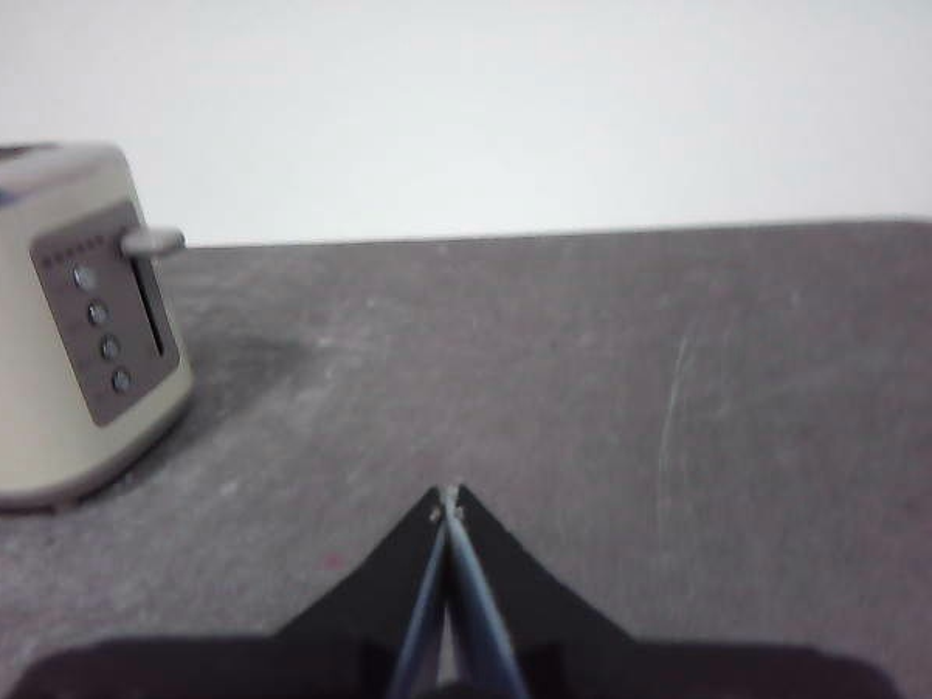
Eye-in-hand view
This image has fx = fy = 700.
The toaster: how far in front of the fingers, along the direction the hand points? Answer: roughly 0.235 metres
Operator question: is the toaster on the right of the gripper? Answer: no
